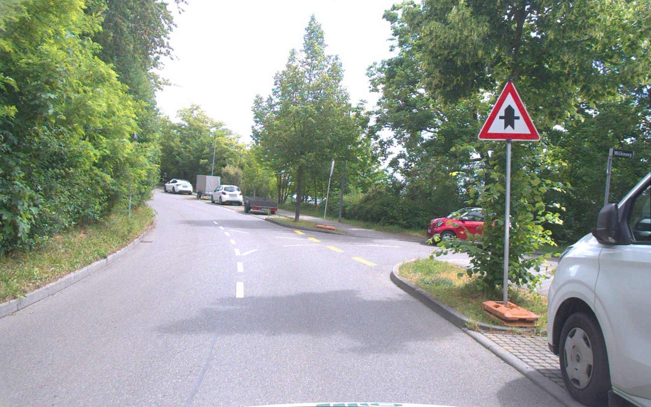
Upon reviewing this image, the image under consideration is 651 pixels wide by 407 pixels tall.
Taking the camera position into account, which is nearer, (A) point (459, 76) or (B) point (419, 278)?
(A) point (459, 76)

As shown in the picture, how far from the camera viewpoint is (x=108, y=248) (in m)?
12.1

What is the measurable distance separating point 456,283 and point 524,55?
3.85 m

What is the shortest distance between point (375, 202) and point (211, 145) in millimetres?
38471

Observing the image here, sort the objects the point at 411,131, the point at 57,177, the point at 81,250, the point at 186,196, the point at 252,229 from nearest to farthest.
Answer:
the point at 57,177 → the point at 81,250 → the point at 252,229 → the point at 411,131 → the point at 186,196

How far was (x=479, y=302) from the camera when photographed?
7908 mm

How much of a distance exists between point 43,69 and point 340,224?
21340 millimetres

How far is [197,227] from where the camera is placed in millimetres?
22909

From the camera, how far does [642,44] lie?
7952 mm

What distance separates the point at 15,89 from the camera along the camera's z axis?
735cm

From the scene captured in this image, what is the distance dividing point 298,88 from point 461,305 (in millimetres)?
19620

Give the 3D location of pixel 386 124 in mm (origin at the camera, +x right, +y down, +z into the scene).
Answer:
(2827, -3694, 28016)

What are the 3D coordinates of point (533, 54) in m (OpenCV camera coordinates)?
(3.11, -2.12, 8.40)

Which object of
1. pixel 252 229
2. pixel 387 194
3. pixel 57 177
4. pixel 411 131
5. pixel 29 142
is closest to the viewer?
pixel 29 142

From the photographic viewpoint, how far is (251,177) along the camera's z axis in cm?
5578

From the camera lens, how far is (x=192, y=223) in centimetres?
2541

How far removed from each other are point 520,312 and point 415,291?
2.54 meters

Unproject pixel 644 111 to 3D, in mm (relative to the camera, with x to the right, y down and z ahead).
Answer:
(14776, -3964, 25777)

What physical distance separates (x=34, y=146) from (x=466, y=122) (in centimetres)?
1958

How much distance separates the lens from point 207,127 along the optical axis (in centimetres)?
6684

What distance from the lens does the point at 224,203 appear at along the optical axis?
138ft

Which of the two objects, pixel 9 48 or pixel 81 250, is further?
pixel 81 250

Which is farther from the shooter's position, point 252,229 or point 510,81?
point 252,229
